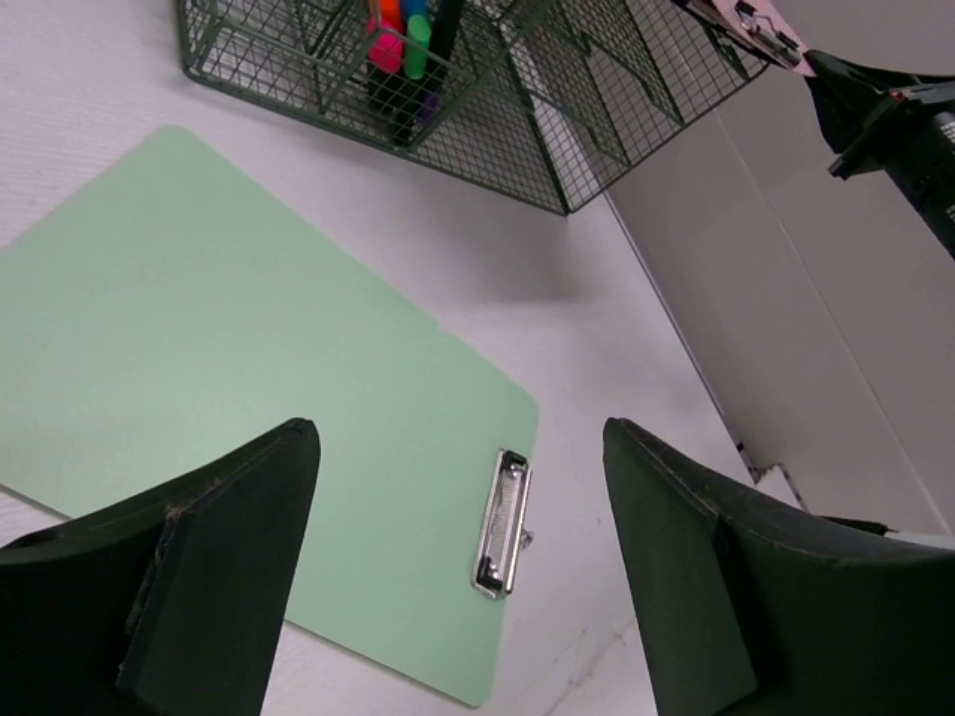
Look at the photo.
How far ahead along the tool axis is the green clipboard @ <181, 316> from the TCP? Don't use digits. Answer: twelve centimetres
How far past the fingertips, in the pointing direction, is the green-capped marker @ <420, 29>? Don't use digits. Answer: thirty-three centimetres
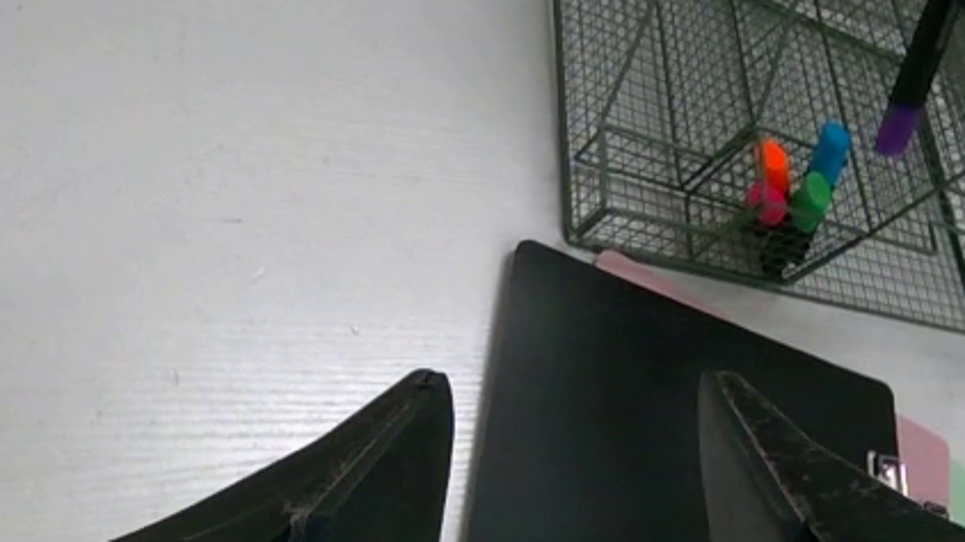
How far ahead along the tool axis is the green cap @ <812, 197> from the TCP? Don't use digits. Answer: thirty-one centimetres
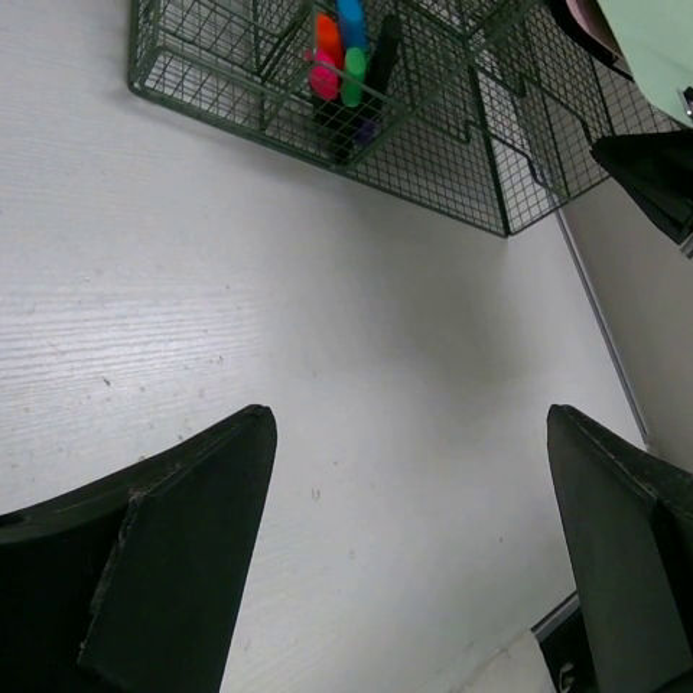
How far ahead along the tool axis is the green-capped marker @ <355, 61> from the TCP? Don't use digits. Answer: thirty-two centimetres
